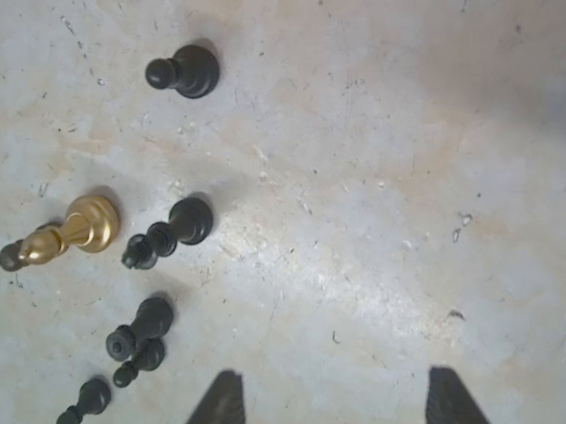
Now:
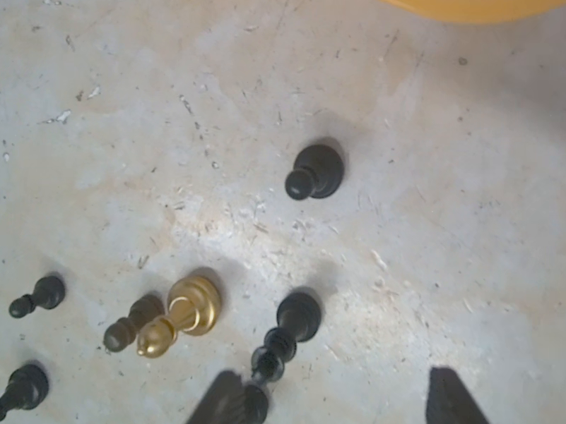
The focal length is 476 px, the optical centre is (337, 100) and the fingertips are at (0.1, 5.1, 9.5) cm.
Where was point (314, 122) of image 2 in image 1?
[187, 26]
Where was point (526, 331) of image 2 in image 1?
[400, 204]
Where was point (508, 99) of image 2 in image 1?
out of view
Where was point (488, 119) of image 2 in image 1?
out of view
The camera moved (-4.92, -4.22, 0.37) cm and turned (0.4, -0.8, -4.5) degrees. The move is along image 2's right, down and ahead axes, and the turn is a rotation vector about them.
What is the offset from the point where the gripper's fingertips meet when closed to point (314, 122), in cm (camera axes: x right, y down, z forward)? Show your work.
Match in image 1: (187, 26)
Lens distortion: small
With the camera's turn undone = (187, 26) rotated by (-0.4, 0.8, 4.5) degrees = (201, 18)
Parallax in x = 201 - 314 = -113 px
Pixels from centre = 201 - 337 = -136 px
Depth = (focal length * move right - pixels from centre * move ahead) / parallax = (476 * (-4.92) - (-136) * 0.37) / (-113) = (-2341.92 - (-50.32)) / (-113) = -2291.6 / (-113) = 20.3 cm
Right of the camera = (x - centre x) * depth / focal length = (314 - 337) * 20.3 / 476 = -1.0 cm
Down from the camera = (y - centre y) * depth / focal length = (122 - 100) * 20.3 / 476 = 0.9 cm
From the fingertips = (right, down, depth) - fingertips = (-1.0, 0.9, 20.3) - (0.1, 5.1, 9.5) = (-1.1, -4.2, 10.8) cm
Would the fingertips close on that exact spot? no
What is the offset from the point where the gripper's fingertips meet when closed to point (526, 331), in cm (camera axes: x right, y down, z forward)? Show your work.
Match in image 1: (400, 204)
Lens distortion: small
With the camera's turn undone = (400, 204) rotated by (-0.4, 0.8, 4.5) degrees = (398, 213)
Parallax in x = 398 - 526 = -128 px
Pixels from centre = 398 - 337 = 61 px
Depth = (focal length * move right - pixels from centre * move ahead) / parallax = (476 * (-4.92) - 61 * 0.37) / (-128) = (-2341.92 - 22.57) / (-128) = -2364.49 / (-128) = 18.5 cm
Right of the camera ~ 7.3 cm
Down from the camera ~ 8.3 cm
From the fingertips = (right, down, depth) - fingertips = (7.3, 8.3, 18.5) - (0.1, 5.1, 9.5) = (7.2, 3.2, 9.0) cm
Would the fingertips close on that exact spot? no
